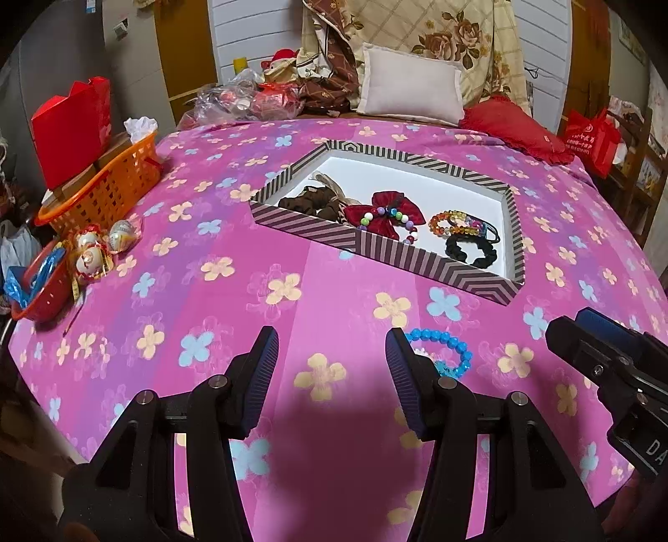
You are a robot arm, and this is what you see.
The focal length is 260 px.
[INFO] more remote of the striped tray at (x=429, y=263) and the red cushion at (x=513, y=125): red cushion
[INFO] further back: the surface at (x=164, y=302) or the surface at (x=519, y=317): surface at (x=164, y=302)
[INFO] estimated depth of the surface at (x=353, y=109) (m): 0.808
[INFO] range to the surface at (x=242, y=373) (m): 0.084
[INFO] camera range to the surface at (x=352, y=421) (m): 0.169
